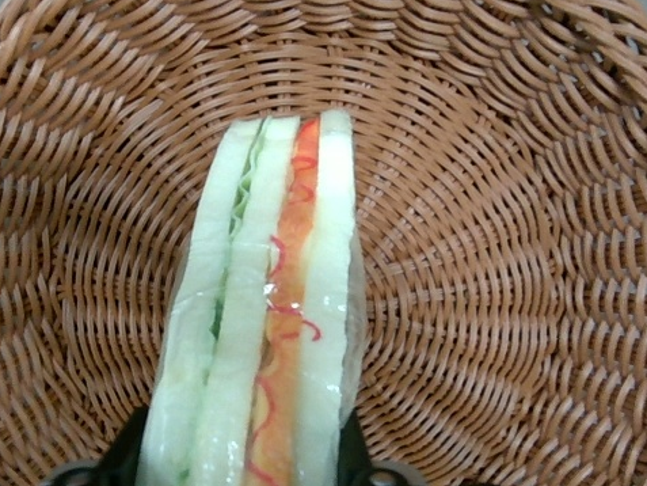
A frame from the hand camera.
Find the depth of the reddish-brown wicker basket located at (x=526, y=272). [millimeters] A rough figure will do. 222 mm
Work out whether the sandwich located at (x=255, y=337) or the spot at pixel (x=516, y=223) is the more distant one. The spot at pixel (x=516, y=223)
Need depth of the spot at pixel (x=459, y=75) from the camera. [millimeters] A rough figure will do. 210 mm
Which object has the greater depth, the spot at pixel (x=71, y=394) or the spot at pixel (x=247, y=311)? The spot at pixel (x=71, y=394)
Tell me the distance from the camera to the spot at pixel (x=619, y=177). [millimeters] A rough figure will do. 195 mm
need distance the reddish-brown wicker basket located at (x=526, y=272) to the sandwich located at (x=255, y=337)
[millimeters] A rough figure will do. 134 mm
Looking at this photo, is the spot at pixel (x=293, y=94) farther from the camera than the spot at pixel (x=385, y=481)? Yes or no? Yes
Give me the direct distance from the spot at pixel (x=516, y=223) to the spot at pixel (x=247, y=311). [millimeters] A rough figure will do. 130 mm
